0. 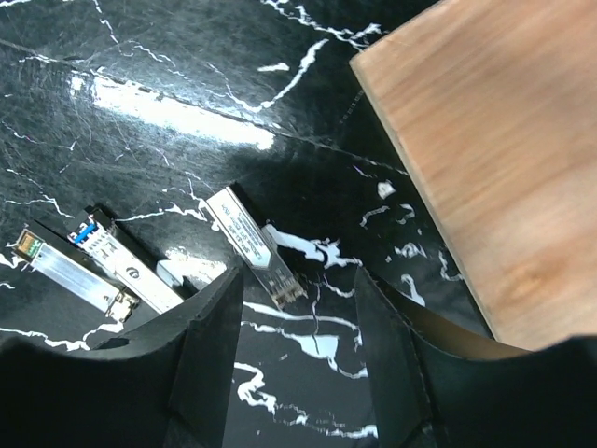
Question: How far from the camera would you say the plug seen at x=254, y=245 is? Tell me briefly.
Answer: I'd say 15.0 cm.

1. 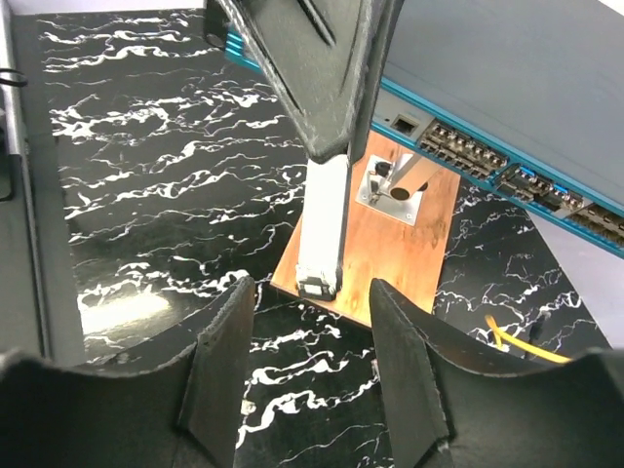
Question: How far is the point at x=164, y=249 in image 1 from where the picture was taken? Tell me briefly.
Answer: About 50.4 cm.

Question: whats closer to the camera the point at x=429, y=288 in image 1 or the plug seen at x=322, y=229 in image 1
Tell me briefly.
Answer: It looks like the plug seen at x=322, y=229 in image 1 is nearer.

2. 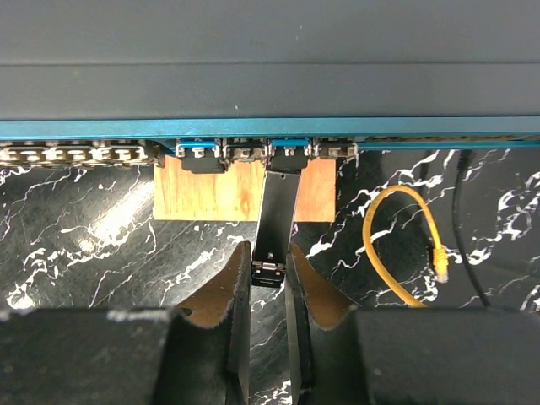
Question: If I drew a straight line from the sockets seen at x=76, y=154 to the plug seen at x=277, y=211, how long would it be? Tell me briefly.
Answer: 7.0 cm or so.

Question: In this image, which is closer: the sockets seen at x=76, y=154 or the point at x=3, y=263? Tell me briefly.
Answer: Should be the sockets seen at x=76, y=154.

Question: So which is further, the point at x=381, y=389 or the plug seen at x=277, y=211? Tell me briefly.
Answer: I'd go with the plug seen at x=277, y=211.

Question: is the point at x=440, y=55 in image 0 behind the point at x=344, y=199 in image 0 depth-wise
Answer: nope

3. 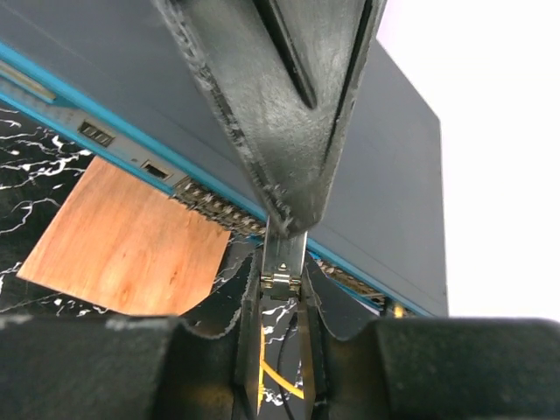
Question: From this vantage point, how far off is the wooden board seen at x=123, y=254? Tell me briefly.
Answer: 44.6 cm, roughly.

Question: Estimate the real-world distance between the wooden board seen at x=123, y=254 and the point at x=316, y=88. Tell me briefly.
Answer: I'd say 42.8 cm.

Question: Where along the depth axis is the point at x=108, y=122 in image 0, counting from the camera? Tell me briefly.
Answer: The camera is 14.3 cm from the point at x=108, y=122 in image 0.

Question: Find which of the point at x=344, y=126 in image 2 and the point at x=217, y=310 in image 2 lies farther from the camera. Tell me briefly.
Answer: The point at x=344, y=126 in image 2.

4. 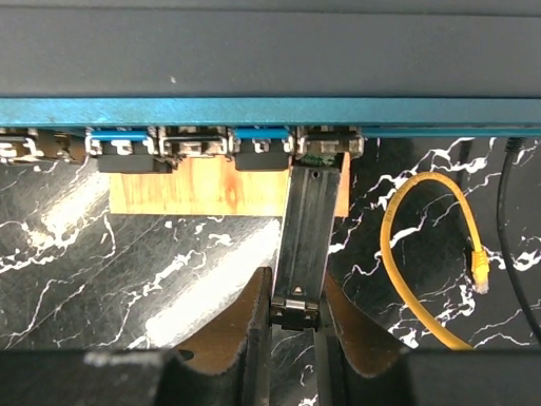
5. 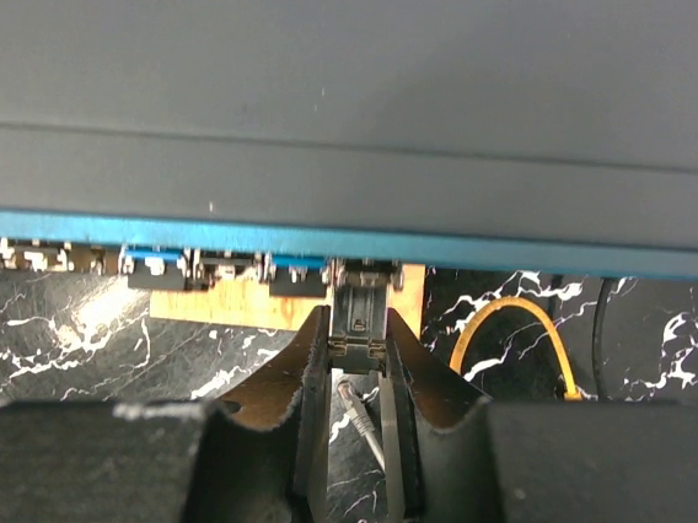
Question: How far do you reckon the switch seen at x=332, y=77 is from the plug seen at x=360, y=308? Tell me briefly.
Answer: It's about 5.4 cm.

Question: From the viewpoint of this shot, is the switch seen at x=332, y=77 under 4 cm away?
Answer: nope

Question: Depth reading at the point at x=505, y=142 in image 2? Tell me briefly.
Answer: Around 13.4 cm.

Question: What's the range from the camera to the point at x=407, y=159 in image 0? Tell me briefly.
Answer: Roughly 13.7 cm from the viewpoint.

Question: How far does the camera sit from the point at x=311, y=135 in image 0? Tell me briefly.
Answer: Somewhere near 14.5 cm.

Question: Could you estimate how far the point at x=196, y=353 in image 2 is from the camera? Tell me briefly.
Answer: 4.8 cm or so.

